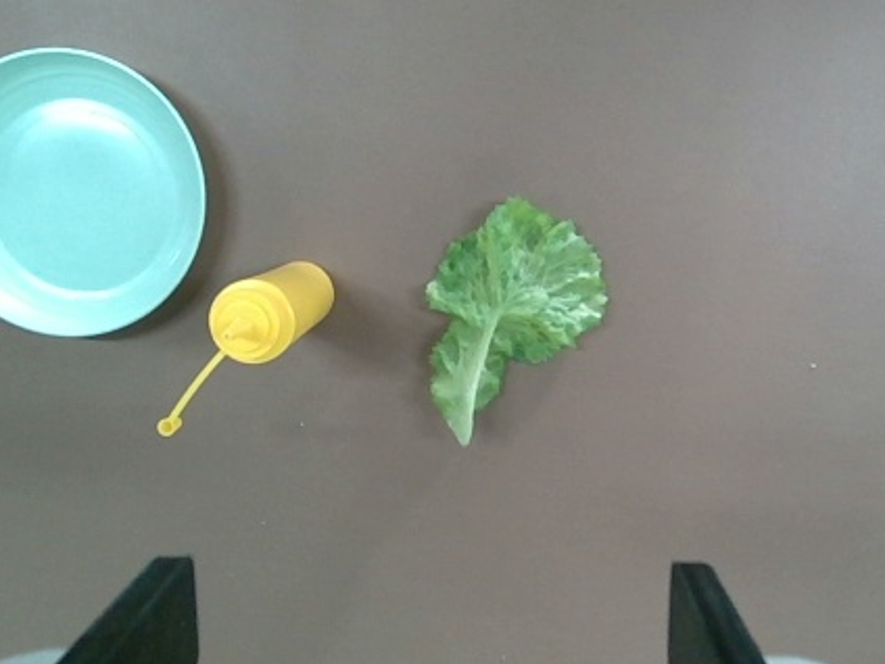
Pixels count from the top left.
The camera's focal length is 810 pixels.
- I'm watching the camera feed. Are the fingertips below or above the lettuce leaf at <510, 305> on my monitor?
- Below.
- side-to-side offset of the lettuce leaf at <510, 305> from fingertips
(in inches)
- Right: 1.0 in.
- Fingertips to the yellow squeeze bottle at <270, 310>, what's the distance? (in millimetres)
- 306 mm.
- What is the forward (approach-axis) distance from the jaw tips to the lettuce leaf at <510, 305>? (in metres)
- 0.408 m.
